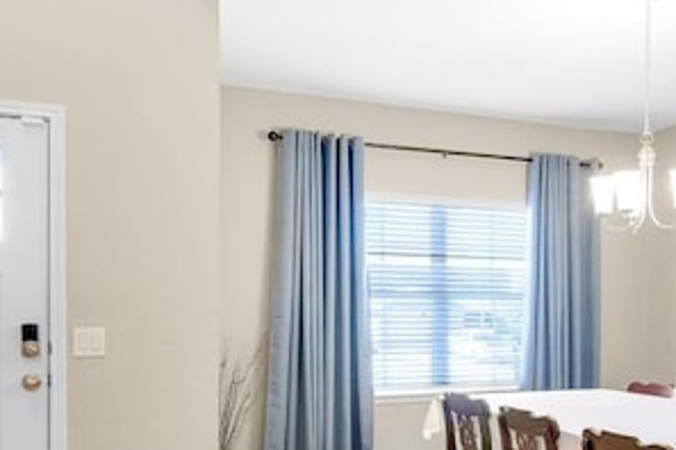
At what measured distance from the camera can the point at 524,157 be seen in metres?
5.28

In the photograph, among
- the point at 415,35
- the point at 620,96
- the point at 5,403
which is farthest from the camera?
the point at 620,96

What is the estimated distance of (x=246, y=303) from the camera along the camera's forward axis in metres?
4.62

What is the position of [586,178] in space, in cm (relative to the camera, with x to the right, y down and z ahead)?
(194, -35, 534)

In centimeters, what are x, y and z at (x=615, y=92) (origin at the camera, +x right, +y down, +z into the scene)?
(184, -86, 459)

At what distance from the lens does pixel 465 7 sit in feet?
11.5

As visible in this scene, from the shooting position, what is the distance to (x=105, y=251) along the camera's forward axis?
3.11 m

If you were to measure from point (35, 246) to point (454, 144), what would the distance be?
3.08m

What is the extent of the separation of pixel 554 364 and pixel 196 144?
10.4 ft

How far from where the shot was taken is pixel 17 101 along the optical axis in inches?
122

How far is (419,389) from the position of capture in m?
4.94

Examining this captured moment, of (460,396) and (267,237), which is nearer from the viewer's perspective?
(460,396)

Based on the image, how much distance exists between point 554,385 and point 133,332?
3.24 m

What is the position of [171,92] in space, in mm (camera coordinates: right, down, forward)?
(-726, -570, 3271)

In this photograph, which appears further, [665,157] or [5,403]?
[665,157]

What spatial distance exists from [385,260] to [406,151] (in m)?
0.79

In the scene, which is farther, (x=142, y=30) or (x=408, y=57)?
(x=408, y=57)

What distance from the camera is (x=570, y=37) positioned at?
3760 millimetres

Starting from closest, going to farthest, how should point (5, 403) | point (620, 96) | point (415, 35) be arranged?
1. point (5, 403)
2. point (415, 35)
3. point (620, 96)

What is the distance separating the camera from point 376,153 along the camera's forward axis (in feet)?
16.3

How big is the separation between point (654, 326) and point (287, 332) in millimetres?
3008

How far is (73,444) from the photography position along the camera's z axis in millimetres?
2976

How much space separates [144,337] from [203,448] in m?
0.58
